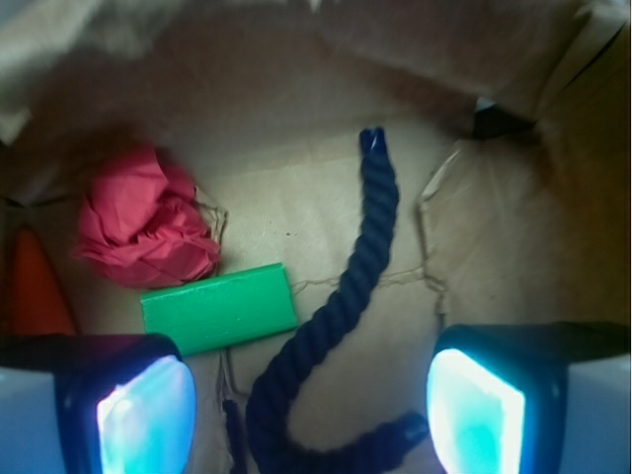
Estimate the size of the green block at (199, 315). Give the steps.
True size ≈ 6.2 cm
Endpoints: (146, 329), (291, 292)
Apparent size = √((291 - 146)² + (329 - 292)²) = 150 px
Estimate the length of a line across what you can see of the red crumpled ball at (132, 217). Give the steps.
True size ≈ 5.2 cm
Endpoints: (108, 162), (164, 287)
Apparent size = √((164 - 108)² + (287 - 162)²) = 137 px
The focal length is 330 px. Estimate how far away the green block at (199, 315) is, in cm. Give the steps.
Distance from the camera = focal length · true size / apparent size = 330 · 6.2 / 150 = 13.6 cm
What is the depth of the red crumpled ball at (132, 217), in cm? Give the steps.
Distance from the camera = focal length · true size / apparent size = 330 · 5.2 / 137 = 12.5 cm
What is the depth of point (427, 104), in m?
0.168
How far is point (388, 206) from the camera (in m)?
0.159
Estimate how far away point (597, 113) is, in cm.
9.8
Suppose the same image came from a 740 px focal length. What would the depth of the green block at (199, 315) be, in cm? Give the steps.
Distance from the camera = focal length · true size / apparent size = 740 · 6.2 / 150 = 30.6 cm
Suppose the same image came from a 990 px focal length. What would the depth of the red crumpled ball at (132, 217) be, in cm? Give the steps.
Distance from the camera = focal length · true size / apparent size = 990 · 5.2 / 137 = 37.6 cm
